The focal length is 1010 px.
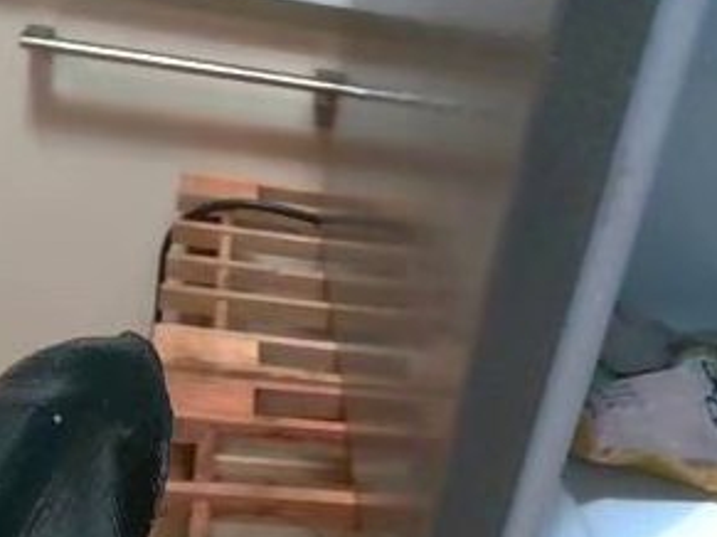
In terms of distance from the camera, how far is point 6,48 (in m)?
0.649

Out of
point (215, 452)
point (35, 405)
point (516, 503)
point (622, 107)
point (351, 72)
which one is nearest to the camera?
point (35, 405)

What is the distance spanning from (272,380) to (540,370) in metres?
0.234

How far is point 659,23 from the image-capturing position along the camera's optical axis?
0.719 ft

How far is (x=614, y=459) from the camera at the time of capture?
357mm

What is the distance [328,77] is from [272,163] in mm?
73

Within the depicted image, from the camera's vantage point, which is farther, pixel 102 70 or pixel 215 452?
pixel 102 70

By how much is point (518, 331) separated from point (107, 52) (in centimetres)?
45.6

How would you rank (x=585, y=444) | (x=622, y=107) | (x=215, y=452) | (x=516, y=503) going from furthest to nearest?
(x=215, y=452)
(x=585, y=444)
(x=516, y=503)
(x=622, y=107)

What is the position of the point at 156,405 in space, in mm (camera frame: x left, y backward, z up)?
(19, -97, -13)

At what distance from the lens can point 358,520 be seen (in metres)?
0.390

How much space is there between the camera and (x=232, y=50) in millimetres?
658

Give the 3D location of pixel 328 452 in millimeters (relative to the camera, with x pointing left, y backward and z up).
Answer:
(12, -446, -82)

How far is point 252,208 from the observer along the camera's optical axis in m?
0.663

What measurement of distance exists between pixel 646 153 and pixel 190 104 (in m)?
0.478

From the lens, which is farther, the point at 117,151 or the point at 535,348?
the point at 117,151

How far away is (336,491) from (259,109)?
330 millimetres

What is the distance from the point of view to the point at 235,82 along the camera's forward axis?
0.666 m

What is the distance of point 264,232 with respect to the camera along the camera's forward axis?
0.648 meters

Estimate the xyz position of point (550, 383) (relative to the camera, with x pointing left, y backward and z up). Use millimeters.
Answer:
(-52, -264, -31)

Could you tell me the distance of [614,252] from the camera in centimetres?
24.9

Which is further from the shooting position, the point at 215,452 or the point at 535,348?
the point at 215,452

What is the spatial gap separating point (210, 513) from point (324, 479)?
0.182 feet
